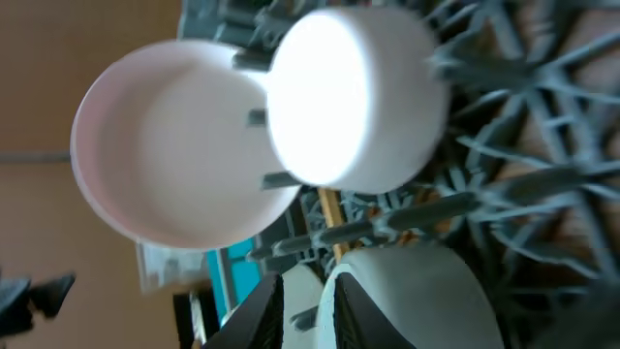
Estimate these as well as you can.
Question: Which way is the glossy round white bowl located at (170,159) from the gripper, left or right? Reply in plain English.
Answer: The glossy round white bowl located at (170,159) lies to the gripper's left.

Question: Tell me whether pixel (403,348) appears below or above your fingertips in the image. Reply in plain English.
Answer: Pixel (403,348) appears below the fingertips in the image.

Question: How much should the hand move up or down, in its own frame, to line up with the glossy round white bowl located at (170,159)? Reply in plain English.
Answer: The up/down offset of the glossy round white bowl located at (170,159) from the tool axis, in gripper coordinates, is 0.026m down.

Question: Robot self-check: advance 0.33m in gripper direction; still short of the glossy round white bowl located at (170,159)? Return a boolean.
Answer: False

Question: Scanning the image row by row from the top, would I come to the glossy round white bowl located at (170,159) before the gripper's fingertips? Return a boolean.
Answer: True.

